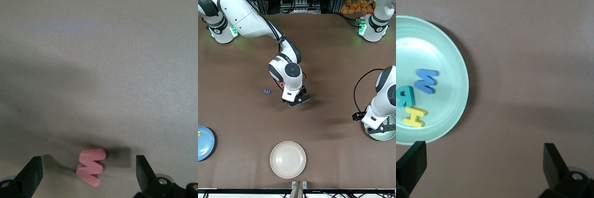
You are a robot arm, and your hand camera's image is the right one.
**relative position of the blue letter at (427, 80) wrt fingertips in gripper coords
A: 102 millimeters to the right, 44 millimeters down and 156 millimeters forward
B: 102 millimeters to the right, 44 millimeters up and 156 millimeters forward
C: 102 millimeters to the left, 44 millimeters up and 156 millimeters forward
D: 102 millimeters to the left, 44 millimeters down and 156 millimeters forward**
C

